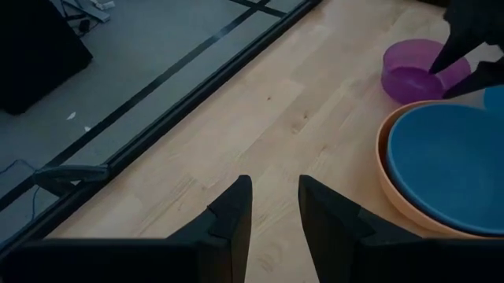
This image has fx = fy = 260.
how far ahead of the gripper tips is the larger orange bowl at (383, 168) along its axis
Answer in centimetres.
16.6
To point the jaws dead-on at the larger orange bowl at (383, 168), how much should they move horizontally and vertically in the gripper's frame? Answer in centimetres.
13.7 right, 7.0 down
